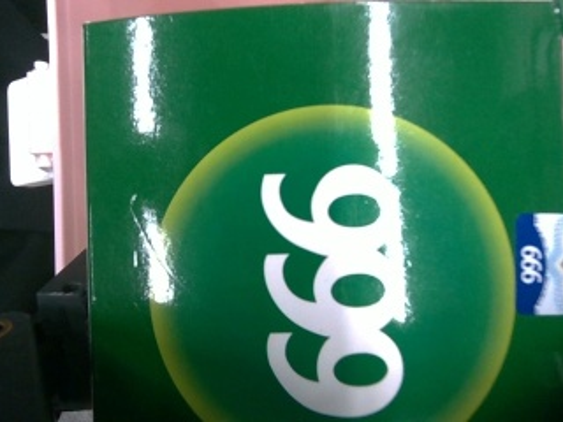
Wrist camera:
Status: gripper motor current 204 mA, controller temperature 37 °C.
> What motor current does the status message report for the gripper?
The reported gripper motor current is 204 mA.
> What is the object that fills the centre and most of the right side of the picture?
A glossy printed package
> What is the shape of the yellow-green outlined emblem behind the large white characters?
The emblem is circular.
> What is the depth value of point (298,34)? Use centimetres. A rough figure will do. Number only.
6
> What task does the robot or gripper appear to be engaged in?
It appears to be handling or inspecting a packaged product at close range.
